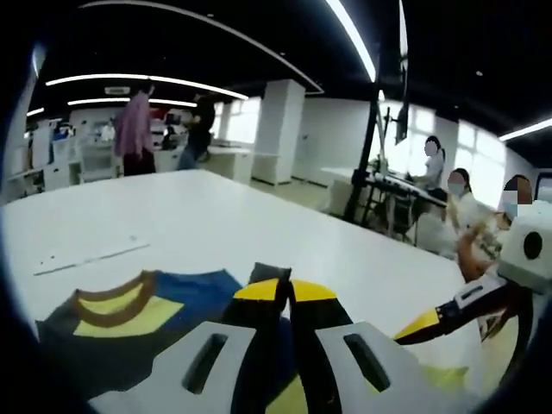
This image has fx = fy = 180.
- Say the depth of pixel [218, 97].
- 507.5 cm.
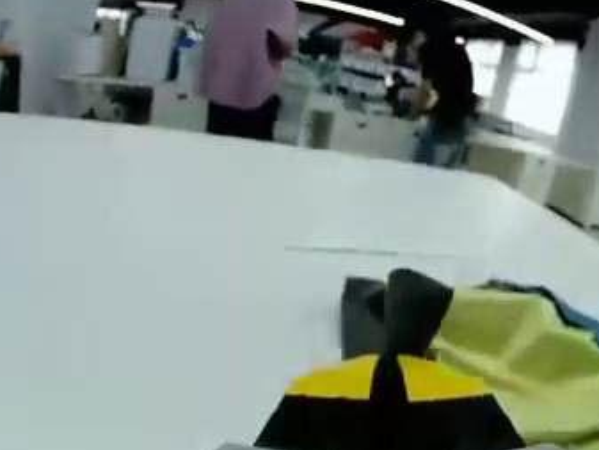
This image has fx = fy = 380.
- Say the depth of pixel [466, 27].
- 520.9 cm.
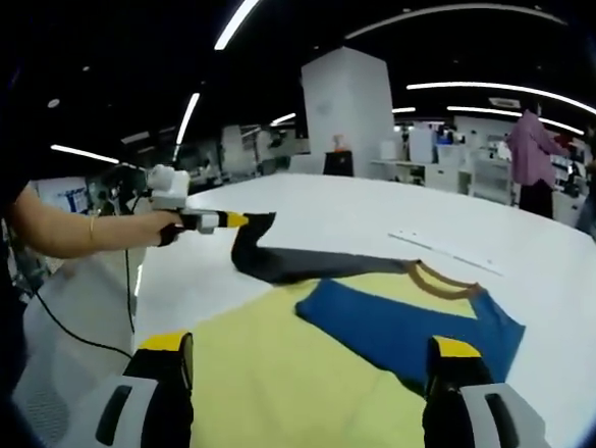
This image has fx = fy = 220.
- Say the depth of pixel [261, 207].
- 87.3 cm.
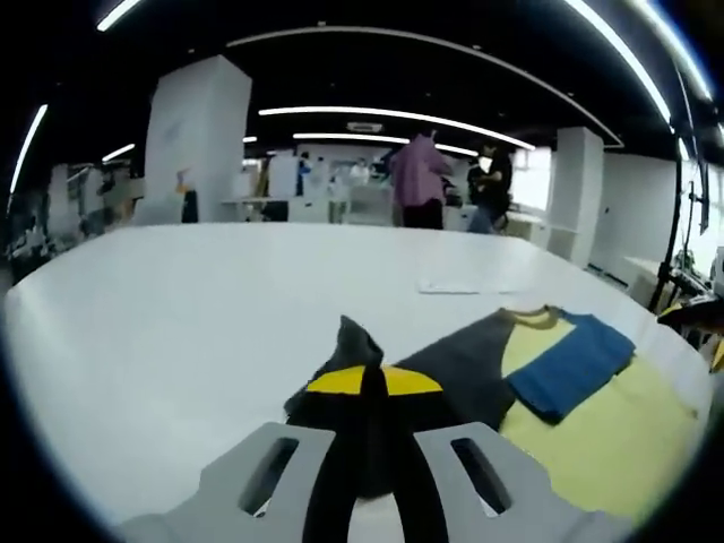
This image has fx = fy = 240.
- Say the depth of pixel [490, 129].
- 432.3 cm.
